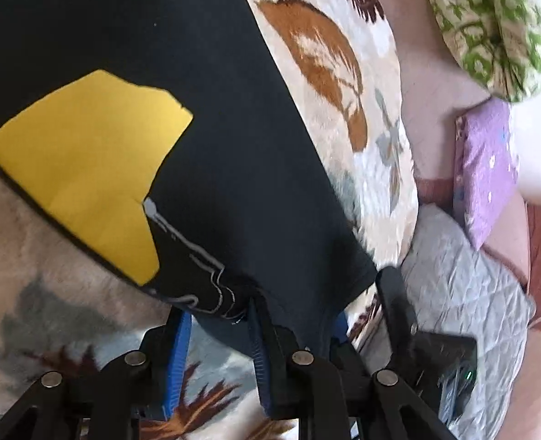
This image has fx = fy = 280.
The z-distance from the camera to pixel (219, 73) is 98mm.
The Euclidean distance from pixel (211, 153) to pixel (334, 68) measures 149mm.
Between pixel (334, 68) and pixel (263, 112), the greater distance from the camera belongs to pixel (334, 68).
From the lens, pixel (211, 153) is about 100mm away.
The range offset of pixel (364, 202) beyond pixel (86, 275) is 183mm.
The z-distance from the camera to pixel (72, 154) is 67mm.
